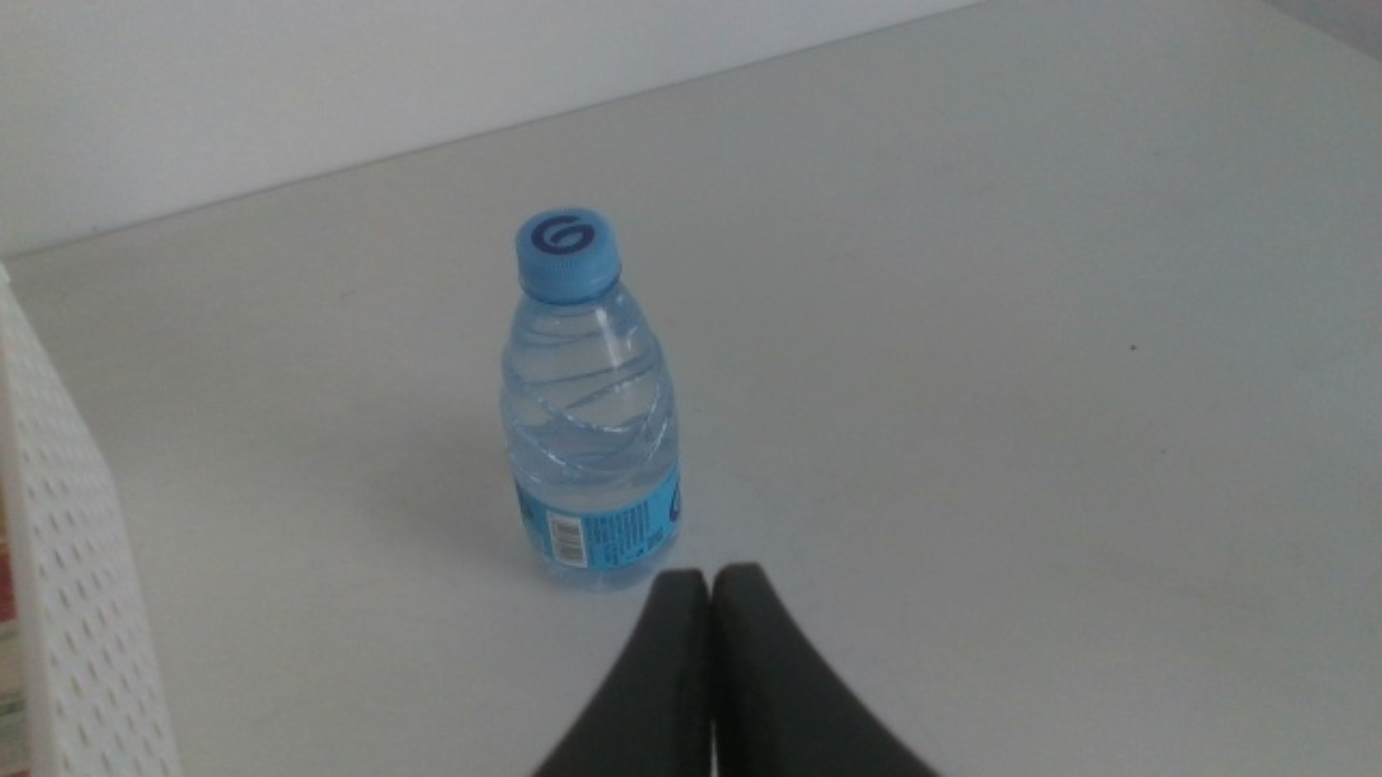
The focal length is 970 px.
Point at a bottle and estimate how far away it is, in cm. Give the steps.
Pixel: (588, 402)
Endpoints: (501, 409), (673, 389)
Size in pixels = √((673 - 501)² + (409 - 389)²) = 173 px
Actual size ≈ 6.1 cm
Depth = focal length · actual size / size in pixels = 970 · 6.1 / 173 = 34.2 cm
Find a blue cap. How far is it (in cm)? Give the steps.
Pixel: (568, 251)
Endpoints: (518, 263), (616, 249)
Size in pixels = √((616 - 518)² + (263 - 249)²) = 99 px
Actual size ≈ 2.9 cm
Depth = focal length · actual size / size in pixels = 970 · 2.9 / 99 = 28.4 cm
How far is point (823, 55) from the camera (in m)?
0.690
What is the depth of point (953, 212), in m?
0.562
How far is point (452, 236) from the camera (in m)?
0.556
